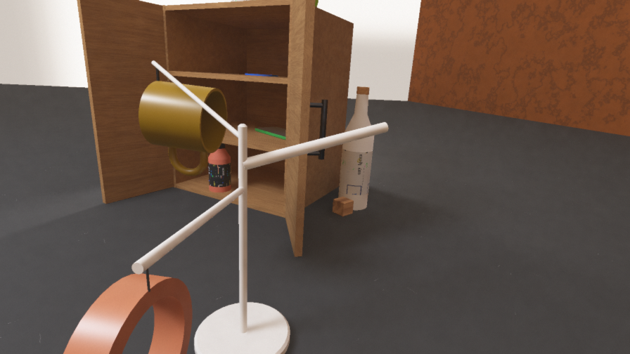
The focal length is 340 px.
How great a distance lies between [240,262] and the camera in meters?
0.386

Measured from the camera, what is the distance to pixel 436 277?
58.2cm

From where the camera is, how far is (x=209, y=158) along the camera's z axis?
872 millimetres

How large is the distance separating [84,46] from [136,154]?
256 mm

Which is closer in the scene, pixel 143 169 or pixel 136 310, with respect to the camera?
pixel 136 310

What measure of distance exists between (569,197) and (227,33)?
1.168m

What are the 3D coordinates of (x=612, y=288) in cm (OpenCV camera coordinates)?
(50.8, 19.1, 58.0)

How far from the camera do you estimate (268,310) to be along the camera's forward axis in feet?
1.490

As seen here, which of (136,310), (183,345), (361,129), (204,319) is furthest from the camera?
(204,319)

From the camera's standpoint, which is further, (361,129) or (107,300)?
(361,129)

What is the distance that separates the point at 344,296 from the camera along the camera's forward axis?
0.515 meters

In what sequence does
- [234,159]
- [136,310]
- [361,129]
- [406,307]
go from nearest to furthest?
[136,310]
[361,129]
[406,307]
[234,159]

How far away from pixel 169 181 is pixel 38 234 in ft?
1.068

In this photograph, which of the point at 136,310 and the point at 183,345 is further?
the point at 183,345

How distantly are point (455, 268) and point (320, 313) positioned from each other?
282 millimetres

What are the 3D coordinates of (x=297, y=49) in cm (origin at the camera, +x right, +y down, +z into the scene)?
(-3.1, -22.2, 58.8)

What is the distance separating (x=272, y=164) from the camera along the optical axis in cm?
114.8

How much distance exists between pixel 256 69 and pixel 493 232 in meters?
0.823

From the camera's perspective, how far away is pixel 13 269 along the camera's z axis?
534 millimetres

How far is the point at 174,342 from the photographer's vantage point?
0.831 feet

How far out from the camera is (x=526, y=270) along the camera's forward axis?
2.032 ft

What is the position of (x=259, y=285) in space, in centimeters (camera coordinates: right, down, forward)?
(-8.6, 17.0, 53.0)

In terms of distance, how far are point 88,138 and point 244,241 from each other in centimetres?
147.4
